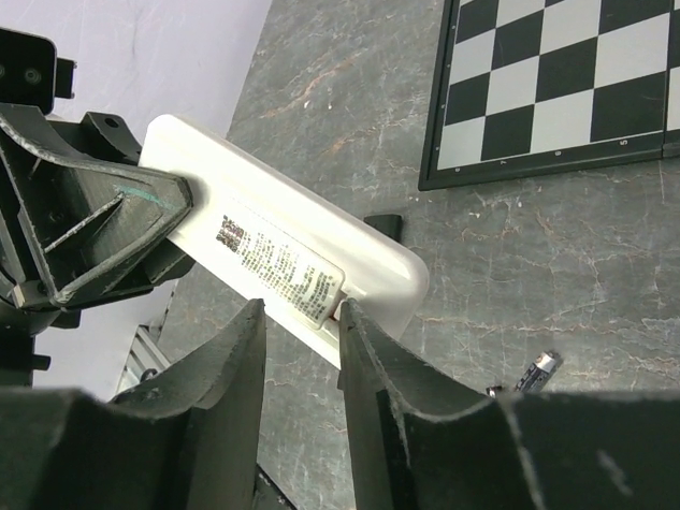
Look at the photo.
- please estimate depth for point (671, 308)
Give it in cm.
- The depth of point (671, 308) is 25.4 centimeters.
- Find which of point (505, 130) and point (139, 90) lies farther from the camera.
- Looking at point (505, 130) and point (139, 90), the one further back is point (139, 90).
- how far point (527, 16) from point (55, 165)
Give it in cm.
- The real-world distance between point (527, 16) and point (55, 165) is approximately 32.0 centimeters.
